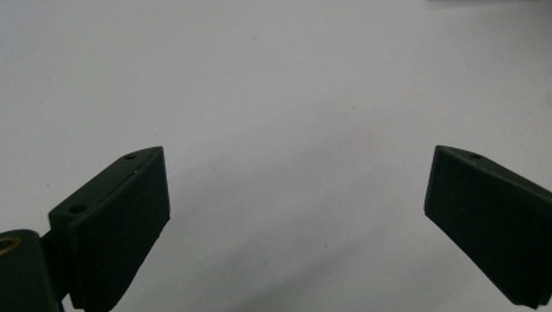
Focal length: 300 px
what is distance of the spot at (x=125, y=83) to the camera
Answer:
It's 16.4 cm away.
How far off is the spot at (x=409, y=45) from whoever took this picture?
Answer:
19.8 cm.
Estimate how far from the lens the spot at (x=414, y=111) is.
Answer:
Estimated at 16.6 cm.
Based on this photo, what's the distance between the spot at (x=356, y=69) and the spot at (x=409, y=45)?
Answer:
About 4.7 cm.
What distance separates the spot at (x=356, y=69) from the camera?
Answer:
That's 18.2 cm.
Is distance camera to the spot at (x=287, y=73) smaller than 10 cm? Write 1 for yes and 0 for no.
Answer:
0
